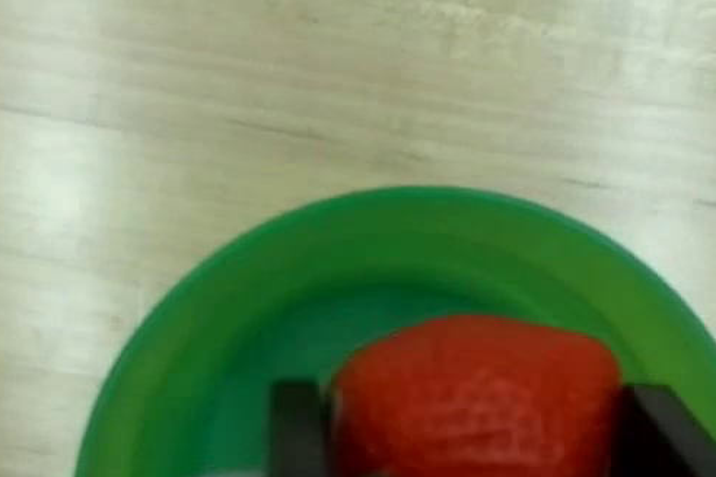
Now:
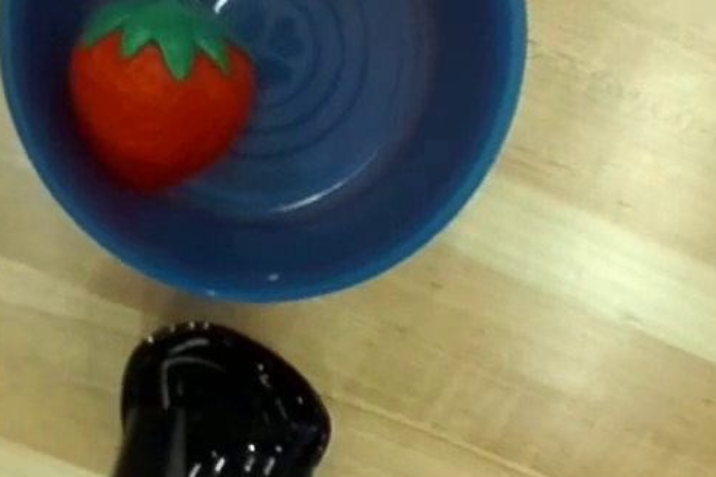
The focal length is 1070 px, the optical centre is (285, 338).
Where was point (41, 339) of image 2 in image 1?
out of view
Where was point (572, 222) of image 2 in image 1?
out of view
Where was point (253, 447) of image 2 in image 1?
out of view
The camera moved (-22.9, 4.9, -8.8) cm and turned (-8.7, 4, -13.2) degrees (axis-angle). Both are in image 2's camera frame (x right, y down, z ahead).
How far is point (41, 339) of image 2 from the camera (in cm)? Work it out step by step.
Match in image 1: out of view, so can't triangulate
Estimated depth ≈ 32.4 cm
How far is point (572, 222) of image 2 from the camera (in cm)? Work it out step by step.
Match in image 1: out of view, so can't triangulate
Estimated depth ≈ 32.1 cm
